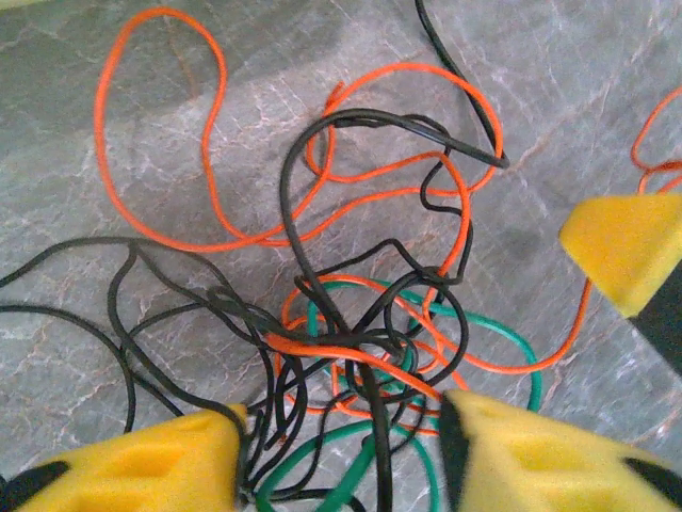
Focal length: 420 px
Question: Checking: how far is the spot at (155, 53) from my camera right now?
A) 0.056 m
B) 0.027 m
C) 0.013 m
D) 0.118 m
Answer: D

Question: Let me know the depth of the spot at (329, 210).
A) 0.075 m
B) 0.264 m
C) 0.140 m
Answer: C

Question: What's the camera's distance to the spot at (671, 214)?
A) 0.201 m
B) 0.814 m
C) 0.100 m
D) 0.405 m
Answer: C

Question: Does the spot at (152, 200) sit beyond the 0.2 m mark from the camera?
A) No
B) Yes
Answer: A

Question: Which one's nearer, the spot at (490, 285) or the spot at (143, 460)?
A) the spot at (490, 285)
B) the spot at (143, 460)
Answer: B

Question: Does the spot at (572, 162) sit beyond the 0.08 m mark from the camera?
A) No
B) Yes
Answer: B

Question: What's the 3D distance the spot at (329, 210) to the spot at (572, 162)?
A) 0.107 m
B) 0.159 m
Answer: A

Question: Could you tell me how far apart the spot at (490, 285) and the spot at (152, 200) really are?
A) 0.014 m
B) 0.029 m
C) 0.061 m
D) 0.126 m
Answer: D

